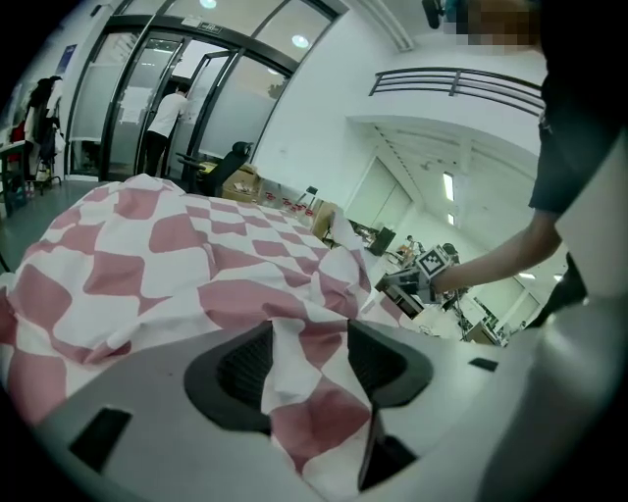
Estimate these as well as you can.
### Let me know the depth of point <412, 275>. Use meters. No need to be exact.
0.4 meters.

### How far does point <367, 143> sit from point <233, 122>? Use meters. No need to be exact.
2.7 meters.

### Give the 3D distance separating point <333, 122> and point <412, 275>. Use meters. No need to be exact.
2.9 meters.

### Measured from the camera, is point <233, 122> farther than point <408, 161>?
No.

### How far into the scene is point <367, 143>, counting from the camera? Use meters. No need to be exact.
2.7 meters.

